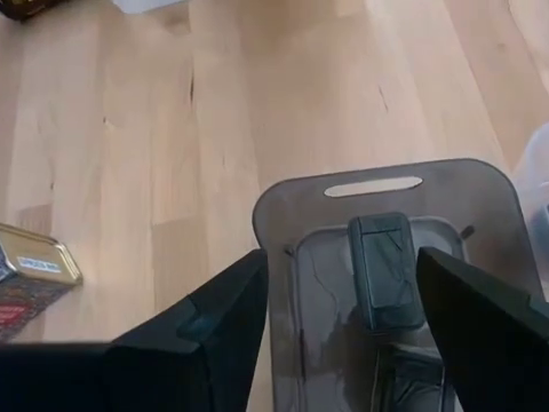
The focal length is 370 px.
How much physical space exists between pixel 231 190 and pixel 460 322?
0.801ft

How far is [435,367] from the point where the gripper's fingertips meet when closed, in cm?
9.1

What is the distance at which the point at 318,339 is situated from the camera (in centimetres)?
25.5

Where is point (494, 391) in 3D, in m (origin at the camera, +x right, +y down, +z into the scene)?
(0.041, 0.035, 0.066)

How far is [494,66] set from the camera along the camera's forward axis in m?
0.288

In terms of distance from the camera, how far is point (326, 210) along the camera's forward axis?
0.798 ft

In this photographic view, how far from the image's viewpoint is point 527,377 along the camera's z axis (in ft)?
0.188

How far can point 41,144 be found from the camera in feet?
1.209

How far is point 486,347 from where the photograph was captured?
0.068 metres

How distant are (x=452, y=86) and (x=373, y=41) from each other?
0.080m

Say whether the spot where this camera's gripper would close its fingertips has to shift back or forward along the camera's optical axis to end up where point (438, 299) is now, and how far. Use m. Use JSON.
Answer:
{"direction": "back", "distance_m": 0.021}

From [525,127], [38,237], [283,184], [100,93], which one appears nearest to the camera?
[283,184]

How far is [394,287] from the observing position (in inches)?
6.84

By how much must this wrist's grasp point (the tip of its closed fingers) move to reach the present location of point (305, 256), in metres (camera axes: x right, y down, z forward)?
(0.005, 0.019, 0.166)

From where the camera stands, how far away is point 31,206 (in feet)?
1.140

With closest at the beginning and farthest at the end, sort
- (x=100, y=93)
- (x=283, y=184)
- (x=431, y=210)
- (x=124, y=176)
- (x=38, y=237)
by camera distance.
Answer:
(x=283, y=184) < (x=431, y=210) < (x=38, y=237) < (x=124, y=176) < (x=100, y=93)

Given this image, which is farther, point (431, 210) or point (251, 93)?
point (251, 93)

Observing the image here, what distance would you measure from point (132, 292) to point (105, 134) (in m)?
0.152

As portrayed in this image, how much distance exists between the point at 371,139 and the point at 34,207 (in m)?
0.302

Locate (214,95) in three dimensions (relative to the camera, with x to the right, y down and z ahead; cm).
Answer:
(-5.4, -10.0, 34.1)

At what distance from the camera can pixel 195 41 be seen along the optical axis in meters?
0.367

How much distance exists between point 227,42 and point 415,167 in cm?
24.1

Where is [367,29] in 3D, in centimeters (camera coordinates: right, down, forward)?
(8.4, -15.9, 32.7)

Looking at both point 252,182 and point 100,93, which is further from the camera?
point 100,93

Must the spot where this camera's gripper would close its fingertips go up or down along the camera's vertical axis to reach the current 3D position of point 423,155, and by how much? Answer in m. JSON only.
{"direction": "up", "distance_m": 0.058}

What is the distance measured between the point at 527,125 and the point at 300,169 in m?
0.178

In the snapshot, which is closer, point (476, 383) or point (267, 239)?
point (476, 383)
